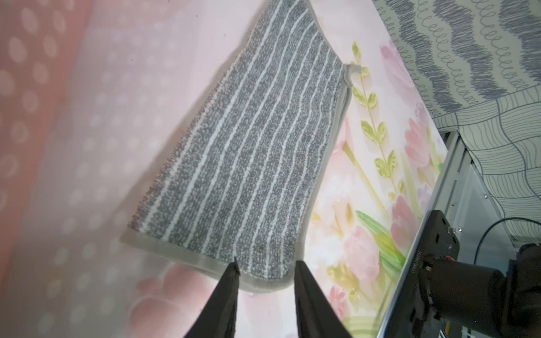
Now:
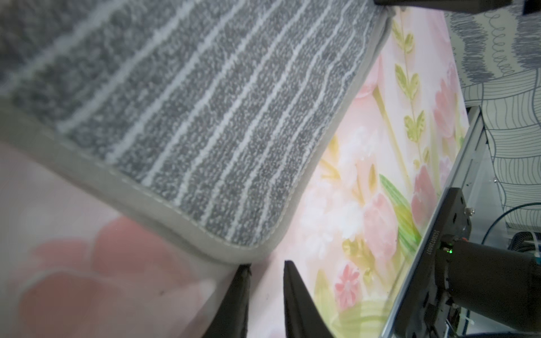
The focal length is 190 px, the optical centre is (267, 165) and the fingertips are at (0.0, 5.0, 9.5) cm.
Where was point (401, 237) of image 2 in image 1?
[384, 260]
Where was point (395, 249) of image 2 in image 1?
[378, 270]
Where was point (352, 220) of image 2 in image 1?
[334, 250]
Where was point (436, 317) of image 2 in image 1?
[421, 330]
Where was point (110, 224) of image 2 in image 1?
[172, 268]
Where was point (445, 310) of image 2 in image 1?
[433, 324]
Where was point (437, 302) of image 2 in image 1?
[425, 316]
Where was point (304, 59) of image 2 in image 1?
[290, 148]
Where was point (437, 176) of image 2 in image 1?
[416, 202]
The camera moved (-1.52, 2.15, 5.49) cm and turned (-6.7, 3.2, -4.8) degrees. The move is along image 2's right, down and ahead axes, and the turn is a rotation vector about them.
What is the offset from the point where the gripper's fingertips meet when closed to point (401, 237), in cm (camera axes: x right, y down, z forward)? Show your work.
Match in image 1: (384, 260)
Lens distortion: small
With the camera's turn undone = (384, 260) rotated by (6.7, -3.2, 4.8) degrees = (358, 239)
Disparity in x = 358 − 401 = -43 px
Pixels from centre = 358 − 267 = 91 px
Depth = (focal length × move right − pixels from centre × move ahead) ÷ disparity = (190 × (-1.52) − 91 × 5.49) ÷ (-43) = (-288.8 − 499.59) ÷ (-43) = -788.39 ÷ (-43) = 18.3 cm
Right of the camera ≈ 13.0 cm
Down from the camera ≈ 6.5 cm
From the fingertips = (right, down, depth) − fingertips = (13.0, 6.5, 18.3) − (0.0, 5.0, 9.5) = (13.0, 1.5, 8.8) cm
Between the fingers? no
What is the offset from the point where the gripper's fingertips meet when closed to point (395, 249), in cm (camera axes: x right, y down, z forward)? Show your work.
Match in image 1: (378, 270)
Lens distortion: small
With the camera's turn undone = (378, 270) rotated by (6.7, -3.2, 4.8) degrees = (351, 248)
Disparity in x = 351 − 395 = -44 px
Pixels from centre = 351 − 267 = 84 px
Depth = (focal length × move right − pixels from centre × move ahead) ÷ disparity = (190 × (-1.52) − 84 × 5.49) ÷ (-44) = (-288.8 − 461.16) ÷ (-44) = -749.96 ÷ (-44) = 17.0 cm
Right of the camera ≈ 11.5 cm
Down from the camera ≈ 7.1 cm
From the fingertips = (right, down, depth) − fingertips = (11.5, 7.1, 17.0) − (0.0, 5.0, 9.5) = (11.5, 2.1, 7.5) cm
Between the fingers? no
